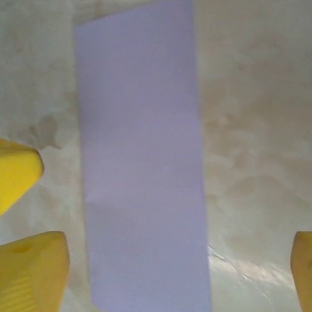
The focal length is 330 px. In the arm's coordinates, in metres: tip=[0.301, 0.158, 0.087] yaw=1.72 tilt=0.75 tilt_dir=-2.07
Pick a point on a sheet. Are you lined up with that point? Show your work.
Sheet: pixel (141, 163)
Where the gripper would land if lowered vertically: (276, 195)
Gap right in the image ≈ -0.085 m
Gap up in the image ≈ 0.008 m
Image right, in the arm's axes = (cos(yaw), sin(yaw)) = (cos(1.72), sin(1.72)) = (-0.149, 0.989)
Image up, in the arm's axes = (-sin(yaw), cos(yaw)) = (-0.989, -0.149)
Move = gap right × image right + gap up × image up = -0.085 × (-0.149, 0.989) + 0.008 × (-0.989, -0.149) = (0.005, -0.085) m
New position = tip + move = (0.301, 0.158) + (0.005, -0.085) = (0.306, 0.073) m
Length of the move = √(0.005² + (-0.085)²) = 0.085 m
Lined up (within 0.02 m)? 0.085 ≥ 0.02, so no
